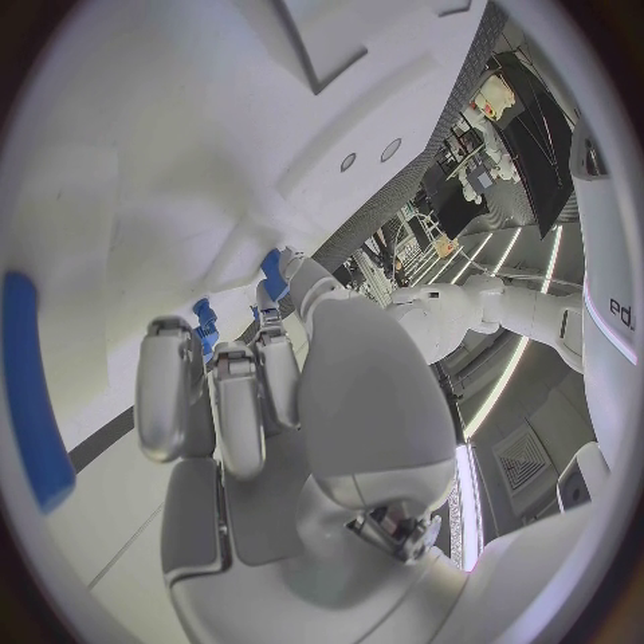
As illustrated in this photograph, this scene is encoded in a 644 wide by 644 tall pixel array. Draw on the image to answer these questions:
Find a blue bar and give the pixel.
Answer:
[32,389]

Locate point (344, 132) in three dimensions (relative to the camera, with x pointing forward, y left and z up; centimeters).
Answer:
(7.4, -1.5, 7.9)

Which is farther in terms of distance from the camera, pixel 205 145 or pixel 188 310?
pixel 188 310

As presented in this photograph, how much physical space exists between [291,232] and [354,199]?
0.268 ft

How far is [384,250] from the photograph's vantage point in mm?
707

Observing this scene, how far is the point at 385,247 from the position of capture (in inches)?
27.79

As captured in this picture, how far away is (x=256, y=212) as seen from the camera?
3.53 inches

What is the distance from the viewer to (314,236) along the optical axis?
7.06 inches

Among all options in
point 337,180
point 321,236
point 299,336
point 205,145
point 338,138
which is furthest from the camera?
point 299,336

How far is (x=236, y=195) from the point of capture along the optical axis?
70 mm

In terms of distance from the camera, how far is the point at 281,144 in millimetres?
63

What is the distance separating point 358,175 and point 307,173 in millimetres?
62

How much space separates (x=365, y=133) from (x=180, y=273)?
0.400 feet

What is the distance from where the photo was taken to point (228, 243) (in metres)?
0.09

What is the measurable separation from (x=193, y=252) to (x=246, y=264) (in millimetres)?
50

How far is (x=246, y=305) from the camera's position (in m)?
0.21

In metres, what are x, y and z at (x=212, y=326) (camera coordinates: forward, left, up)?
(0.126, 0.080, -0.003)

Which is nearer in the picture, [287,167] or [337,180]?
[287,167]
